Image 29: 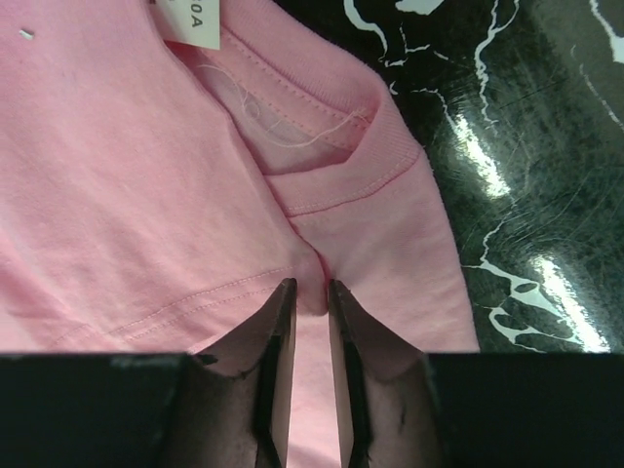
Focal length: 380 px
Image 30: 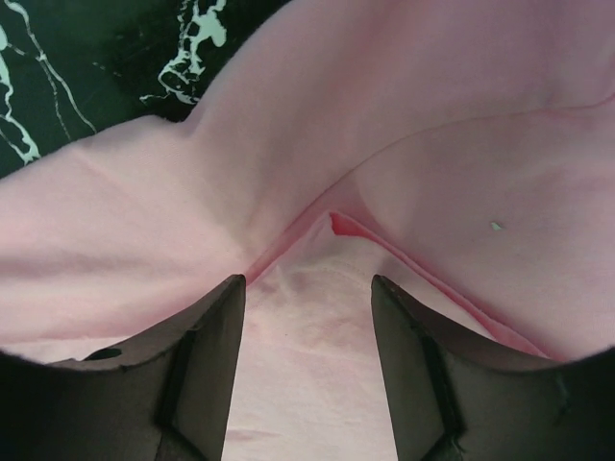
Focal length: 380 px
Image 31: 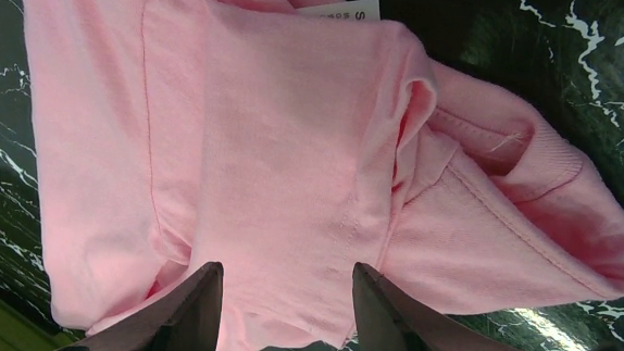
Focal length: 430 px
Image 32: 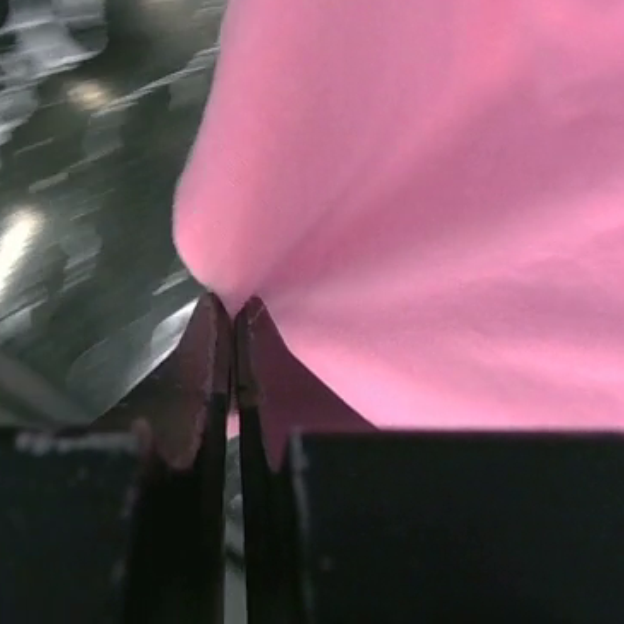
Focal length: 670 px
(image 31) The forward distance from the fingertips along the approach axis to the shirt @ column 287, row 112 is 1.8 inches.
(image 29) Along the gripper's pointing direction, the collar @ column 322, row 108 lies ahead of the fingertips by 0.8 inches.
